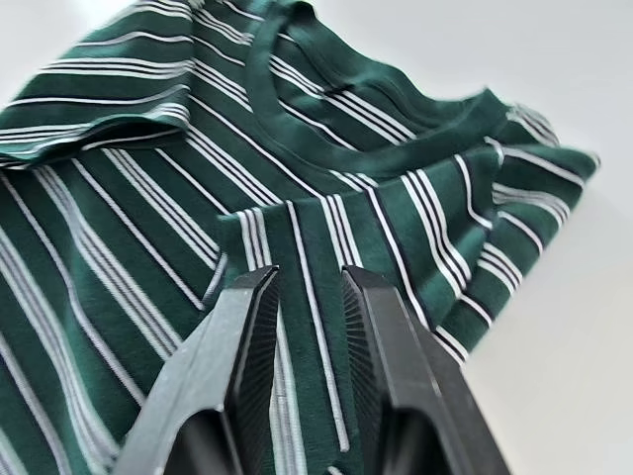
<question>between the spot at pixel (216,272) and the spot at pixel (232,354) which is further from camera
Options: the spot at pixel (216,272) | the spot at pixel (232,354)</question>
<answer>the spot at pixel (216,272)</answer>
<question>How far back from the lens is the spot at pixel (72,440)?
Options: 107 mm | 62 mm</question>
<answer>107 mm</answer>
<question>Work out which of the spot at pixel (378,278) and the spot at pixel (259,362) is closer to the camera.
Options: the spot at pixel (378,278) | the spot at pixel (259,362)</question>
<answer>the spot at pixel (259,362)</answer>
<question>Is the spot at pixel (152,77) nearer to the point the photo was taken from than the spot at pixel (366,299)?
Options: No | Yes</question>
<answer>No</answer>
